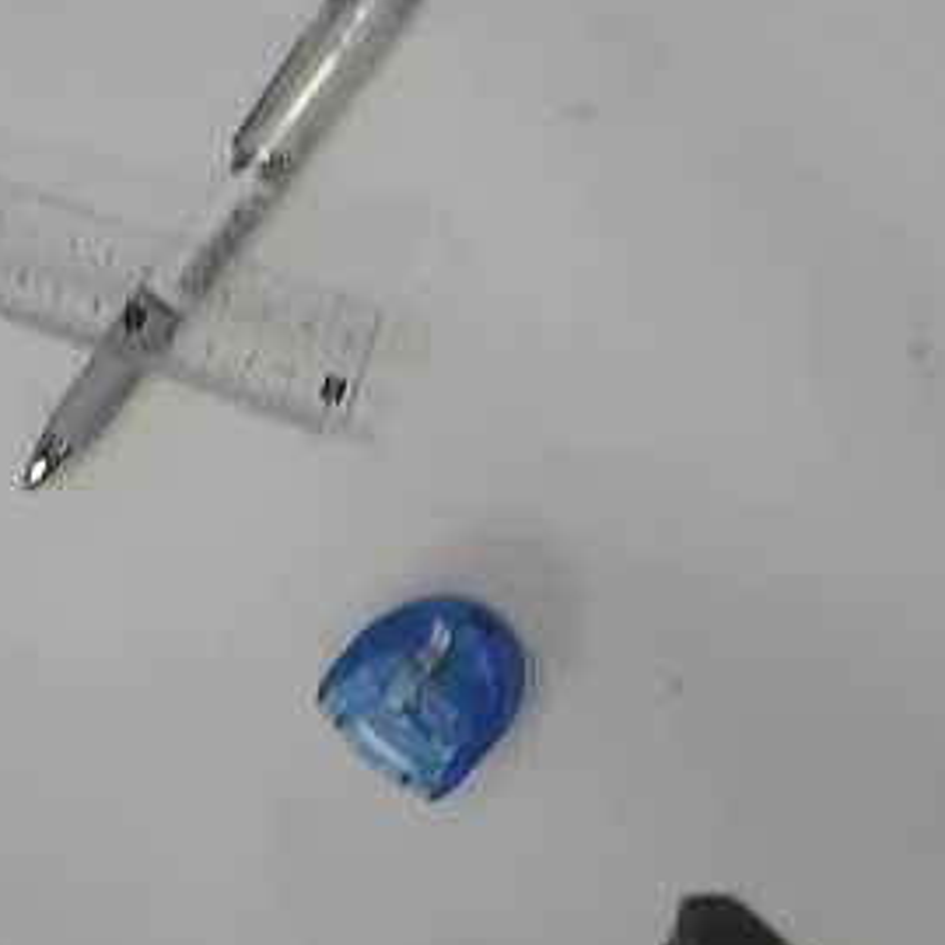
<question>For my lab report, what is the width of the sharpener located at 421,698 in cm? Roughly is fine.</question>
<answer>4 cm</answer>
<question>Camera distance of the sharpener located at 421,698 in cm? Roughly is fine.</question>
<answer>35 cm</answer>
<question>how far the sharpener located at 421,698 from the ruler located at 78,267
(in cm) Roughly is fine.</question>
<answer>12 cm</answer>
